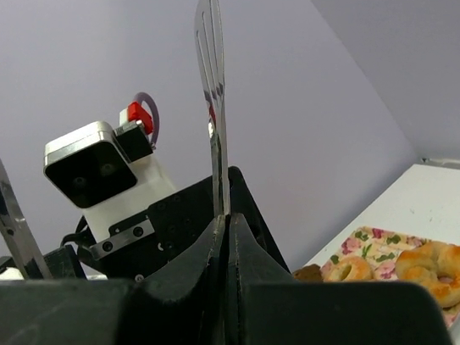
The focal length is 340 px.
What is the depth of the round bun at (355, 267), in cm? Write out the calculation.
True span ≈ 7.3 cm
Opposite edges: (331, 269), (370, 267)
Apparent span = √((370 - 331)² + (269 - 267)²) = 39 px
Depth = focal length · true span / apparent span = 340 · 7.3 / 39 = 63.6 cm
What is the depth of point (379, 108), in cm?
79.3
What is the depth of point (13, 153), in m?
0.638
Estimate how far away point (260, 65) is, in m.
0.726
